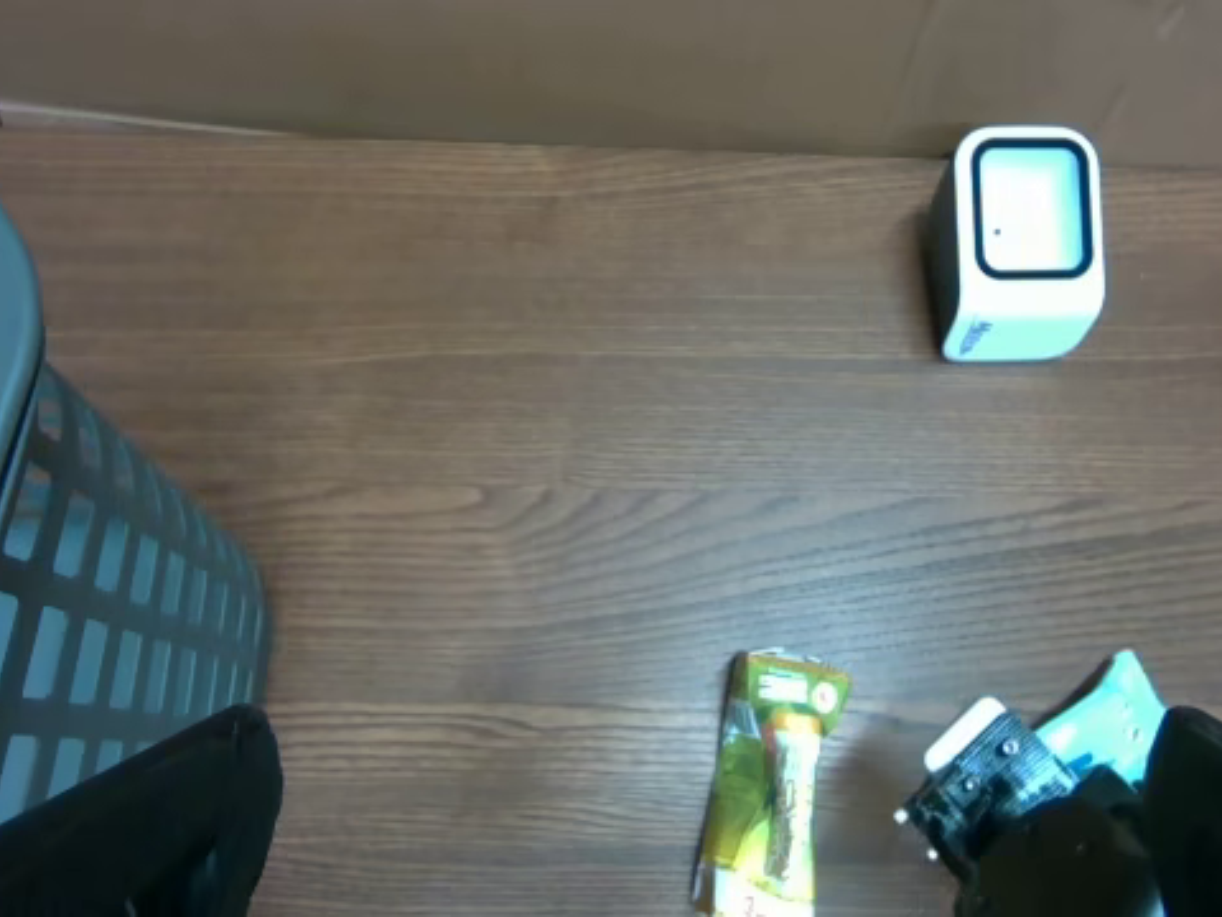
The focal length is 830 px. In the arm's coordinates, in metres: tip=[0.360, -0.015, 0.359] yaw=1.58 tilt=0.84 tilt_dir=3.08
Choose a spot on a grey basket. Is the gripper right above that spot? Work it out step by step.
Grey basket: pixel (11, 587)
Where the gripper would land: (643, 782)
Offset right in the picture ≈ -0.181 m
Offset up in the picture ≈ 0.047 m
Picture right, in the arm's axes = (cos(yaw), sin(yaw)) = (cos(1.58), sin(1.58)) = (-0.009, 1.000)
Picture up, in the arm's axes = (-sin(yaw), cos(yaw)) = (-1.000, -0.009)
Move = offset right × picture right + offset up × picture up = -0.181 × (-0.009, 1.000) + 0.047 × (-1.000, -0.009) = (-0.045, -0.181) m
Goal = tip + move = (0.360, -0.015) + (-0.045, -0.181) = (0.315, -0.196) m
Distance to move = √((-0.045)² + (-0.181)²) = 0.187 m
Lined up (within 0.02 m)? 0.187 ≥ 0.02, so no
